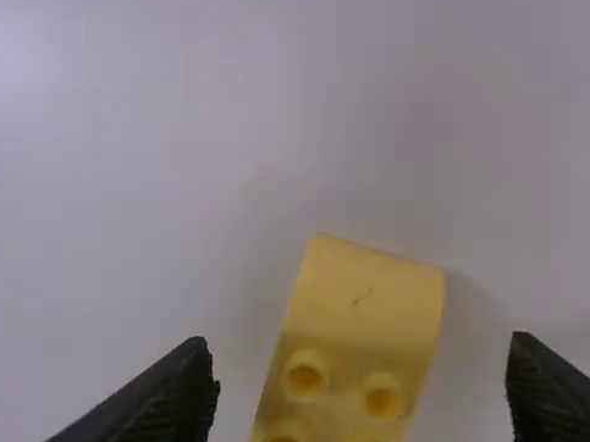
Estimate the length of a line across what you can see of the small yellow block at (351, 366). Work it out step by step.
Real size ~ 2.9 cm
Edge pixels: (276, 343), (421, 388)
Size in pixels = sqrt((421 - 276)**2 + (388 - 343)**2) = 152 px
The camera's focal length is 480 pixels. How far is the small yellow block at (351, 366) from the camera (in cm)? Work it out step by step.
Distance = focal length * real size / size in pixels = 480 * 2.9 / 152 = 9.2 cm
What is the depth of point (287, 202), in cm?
11.2
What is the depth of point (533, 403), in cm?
8.1
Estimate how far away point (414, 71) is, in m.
0.11
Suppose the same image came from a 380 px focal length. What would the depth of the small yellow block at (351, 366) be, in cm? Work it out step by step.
Distance = focal length * real size / size in pixels = 380 * 2.9 / 152 = 7.2 cm
